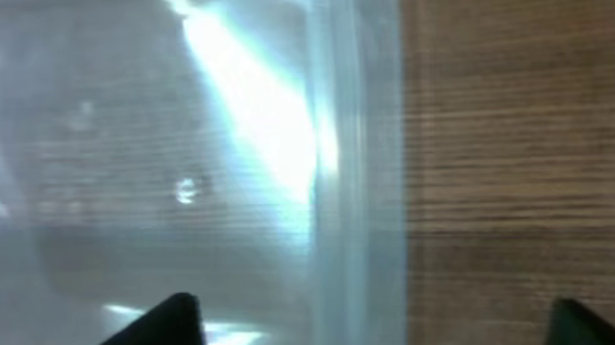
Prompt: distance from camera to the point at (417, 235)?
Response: roughly 7 in

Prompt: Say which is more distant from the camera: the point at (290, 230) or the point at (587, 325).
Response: the point at (290, 230)

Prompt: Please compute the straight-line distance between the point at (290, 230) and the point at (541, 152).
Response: roughly 4 in

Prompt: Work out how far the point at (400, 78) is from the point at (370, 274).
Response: roughly 3 in

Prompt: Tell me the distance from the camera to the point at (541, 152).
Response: roughly 6 in

